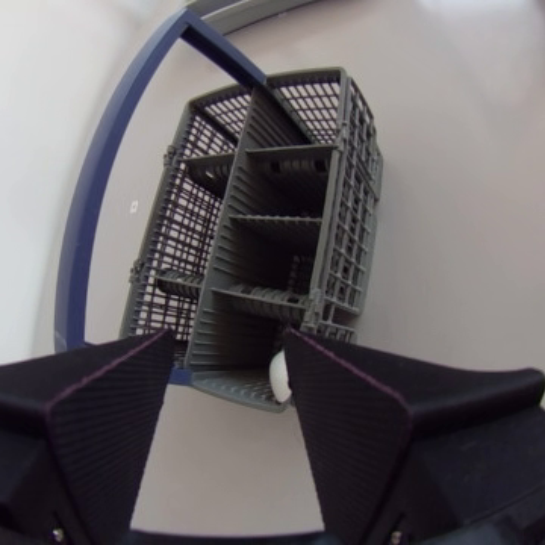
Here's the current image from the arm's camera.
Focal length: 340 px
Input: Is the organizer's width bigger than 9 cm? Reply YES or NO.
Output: YES.
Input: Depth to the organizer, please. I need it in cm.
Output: 24.8 cm.
